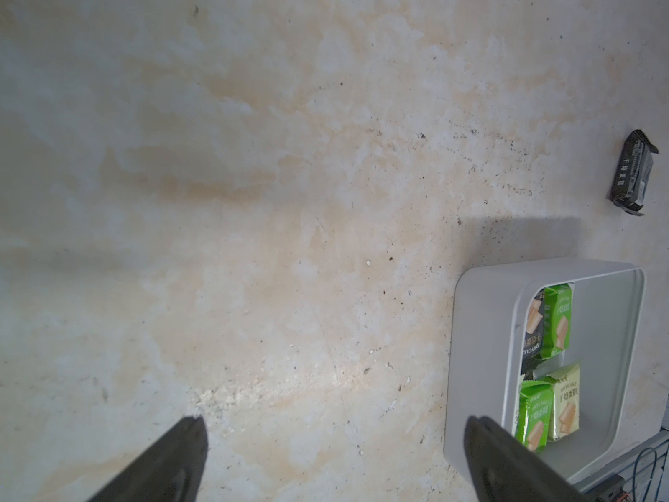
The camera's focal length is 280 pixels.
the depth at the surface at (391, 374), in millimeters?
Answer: 226 mm.
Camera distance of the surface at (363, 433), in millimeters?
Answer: 220 mm.
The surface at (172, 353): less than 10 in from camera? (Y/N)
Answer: Y.
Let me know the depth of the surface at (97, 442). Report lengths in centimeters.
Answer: 14 cm.
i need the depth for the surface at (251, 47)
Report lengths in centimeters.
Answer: 15 cm.
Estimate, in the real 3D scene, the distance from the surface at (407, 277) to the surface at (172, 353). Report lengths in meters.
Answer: 0.16 m.
